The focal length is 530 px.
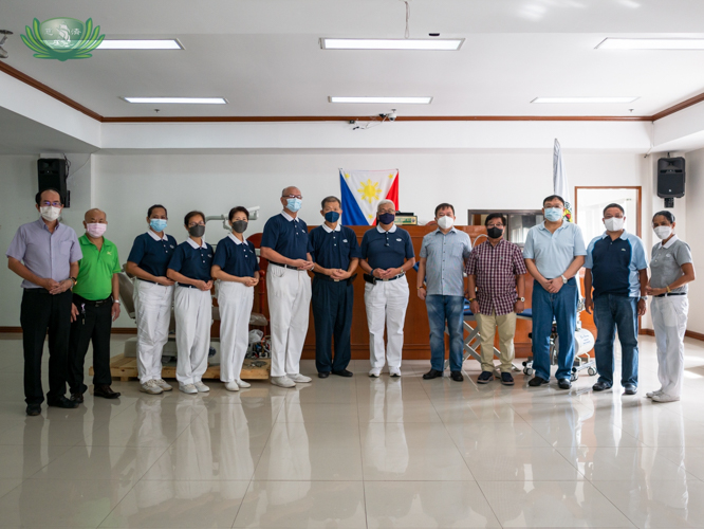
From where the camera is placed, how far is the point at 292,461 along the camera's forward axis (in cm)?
303

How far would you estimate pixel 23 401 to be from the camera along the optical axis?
14.5 feet

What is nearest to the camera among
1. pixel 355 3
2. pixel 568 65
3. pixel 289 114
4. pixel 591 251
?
pixel 355 3

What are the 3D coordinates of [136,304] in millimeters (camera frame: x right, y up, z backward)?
(-1915, -353, -4688)

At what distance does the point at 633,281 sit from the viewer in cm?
466

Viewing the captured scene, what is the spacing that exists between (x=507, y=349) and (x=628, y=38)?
11.0 ft

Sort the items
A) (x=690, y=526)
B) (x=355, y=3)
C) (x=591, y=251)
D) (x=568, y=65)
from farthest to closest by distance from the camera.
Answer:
(x=568, y=65) → (x=591, y=251) → (x=355, y=3) → (x=690, y=526)

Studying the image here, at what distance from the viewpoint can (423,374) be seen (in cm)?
554

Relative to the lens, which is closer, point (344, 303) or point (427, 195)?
point (344, 303)

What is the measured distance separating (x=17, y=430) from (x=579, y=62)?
6.42 meters

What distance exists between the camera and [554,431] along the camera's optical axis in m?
3.62

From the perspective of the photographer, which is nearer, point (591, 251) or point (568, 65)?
point (591, 251)

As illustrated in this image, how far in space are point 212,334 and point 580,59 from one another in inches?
201

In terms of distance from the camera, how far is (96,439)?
343cm

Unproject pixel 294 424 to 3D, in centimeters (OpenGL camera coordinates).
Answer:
(-41, -114, -375)

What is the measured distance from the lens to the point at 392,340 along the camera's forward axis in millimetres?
5402

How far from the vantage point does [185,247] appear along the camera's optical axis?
4629 mm

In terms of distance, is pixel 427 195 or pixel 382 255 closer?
pixel 382 255

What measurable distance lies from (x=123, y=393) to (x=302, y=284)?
1866 mm

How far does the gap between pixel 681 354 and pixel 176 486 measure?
391 centimetres

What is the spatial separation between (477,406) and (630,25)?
127 inches

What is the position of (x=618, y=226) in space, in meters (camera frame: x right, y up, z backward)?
(2.37, 0.33, -4.68)

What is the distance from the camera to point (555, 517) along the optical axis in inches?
92.7
